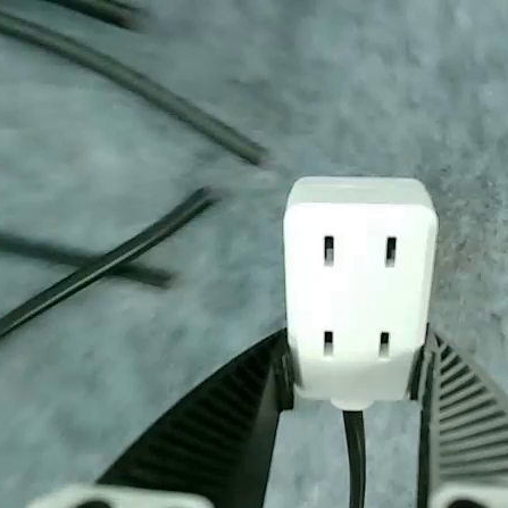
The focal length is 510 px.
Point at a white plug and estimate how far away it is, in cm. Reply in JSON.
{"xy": [359, 235], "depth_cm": 10.3}
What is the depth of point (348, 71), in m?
0.130
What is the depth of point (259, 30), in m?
0.124
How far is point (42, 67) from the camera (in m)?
0.124
